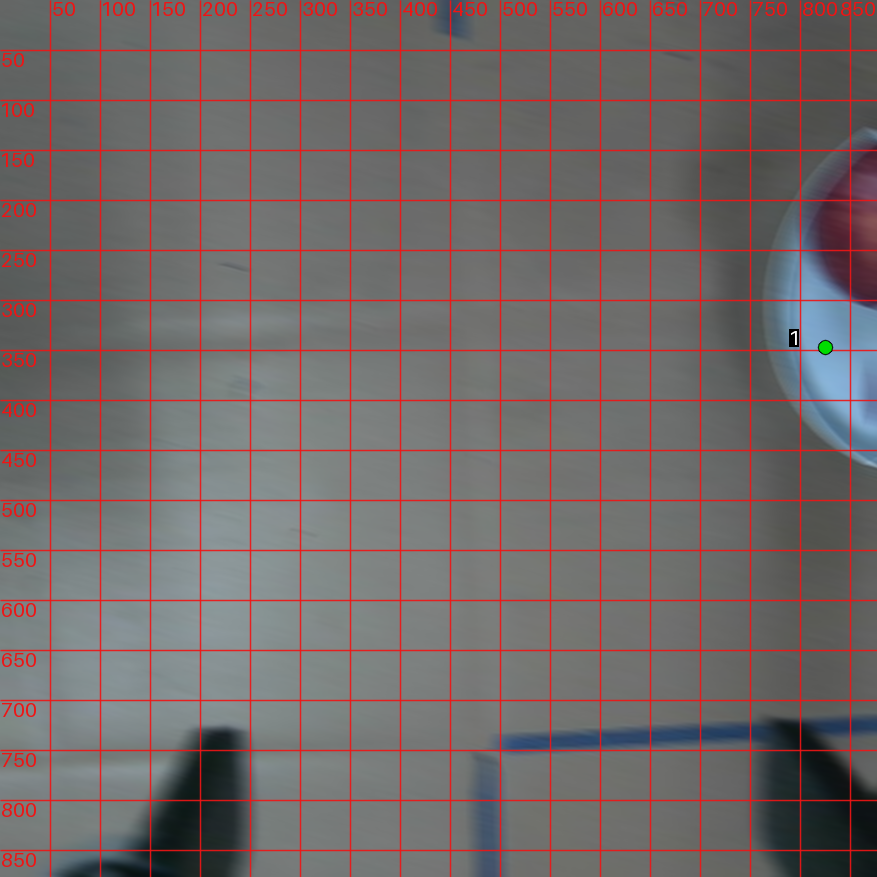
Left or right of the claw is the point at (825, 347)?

Right.

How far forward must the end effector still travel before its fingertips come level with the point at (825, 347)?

27.8 cm.

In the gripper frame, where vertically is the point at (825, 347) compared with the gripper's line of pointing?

Up: 7.9 cm.

